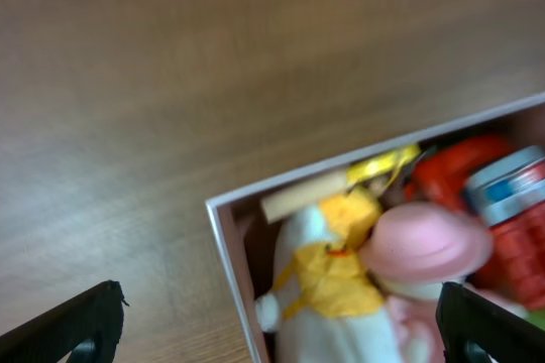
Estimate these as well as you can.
left/right distance from the fingertips to the pink-hatted doll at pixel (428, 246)
Reply in plain English.

7.1 centimeters right, more or less.

How far must the jaws travel forward to reach the level of the pink-hatted doll? Reply in plain English.

The pink-hatted doll is 5.7 centimeters ahead.

